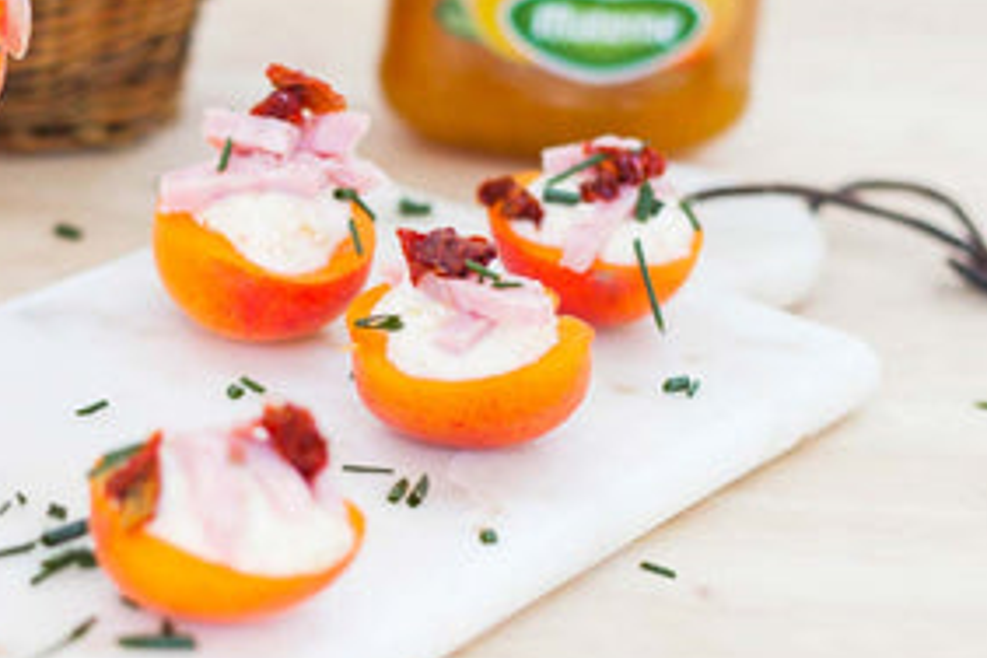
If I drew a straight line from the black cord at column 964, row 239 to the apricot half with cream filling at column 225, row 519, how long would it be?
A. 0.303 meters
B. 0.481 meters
A
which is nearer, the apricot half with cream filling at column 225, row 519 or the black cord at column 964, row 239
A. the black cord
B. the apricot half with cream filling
B
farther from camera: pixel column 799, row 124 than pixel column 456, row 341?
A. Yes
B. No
A
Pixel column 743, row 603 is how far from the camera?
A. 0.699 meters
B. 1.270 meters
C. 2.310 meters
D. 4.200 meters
A
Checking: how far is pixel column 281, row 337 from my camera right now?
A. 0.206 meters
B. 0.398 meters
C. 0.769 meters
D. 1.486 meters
C
